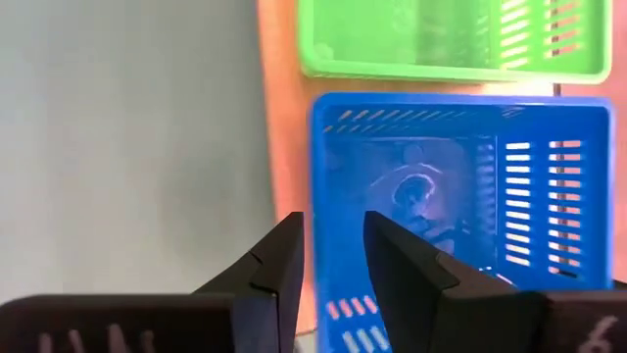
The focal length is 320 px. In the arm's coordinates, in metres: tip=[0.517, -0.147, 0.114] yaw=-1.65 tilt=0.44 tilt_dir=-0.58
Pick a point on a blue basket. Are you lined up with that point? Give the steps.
Blue basket: at (430, 196)
Spot straight below the gripper: (293, 206)
Error right in the image ~ 0.079 m
Error up in the image ~ 0.008 m
Image right, in the arm's axes = (cos(yaw), sin(yaw)) = (cos(-1.65), sin(-1.65)) = (-0.079, -0.997)
Image up, in the arm's axes = (-sin(yaw), cos(yaw)) = (0.997, -0.079)
Move = error right * image right + error up * image up = 0.079 * (-0.079, -0.997) + 0.008 * (0.997, -0.079) = (0.002, -0.079) m
Target = tip + move = (0.517, -0.147) + (0.002, -0.079) = (0.519, -0.226) m
Length of the move = sqrt(0.002**2 + (-0.079)**2) = 0.079 m
Lined up (within 0.02 m)? 0.079 >= 0.02, so no
